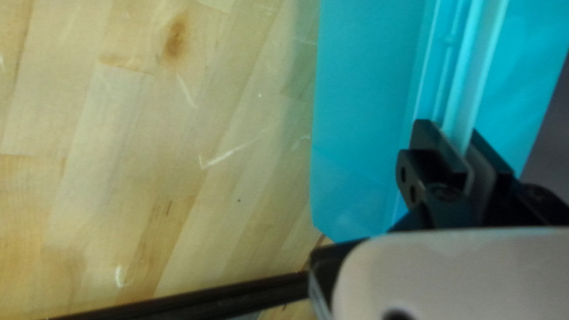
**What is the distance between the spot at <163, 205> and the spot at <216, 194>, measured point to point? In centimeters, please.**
3.9cm.

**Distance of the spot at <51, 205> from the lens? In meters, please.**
0.211m.

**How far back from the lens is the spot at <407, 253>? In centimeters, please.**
8.7cm.

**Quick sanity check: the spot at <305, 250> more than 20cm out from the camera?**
Yep.

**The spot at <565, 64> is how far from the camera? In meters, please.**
0.581m.

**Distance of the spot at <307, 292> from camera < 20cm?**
Yep.

